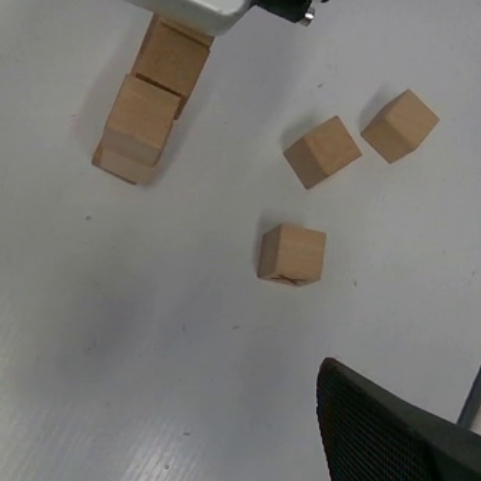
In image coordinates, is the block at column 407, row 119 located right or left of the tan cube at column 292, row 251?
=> right
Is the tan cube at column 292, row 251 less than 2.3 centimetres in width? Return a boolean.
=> false
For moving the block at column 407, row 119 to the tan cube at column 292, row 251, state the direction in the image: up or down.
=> down
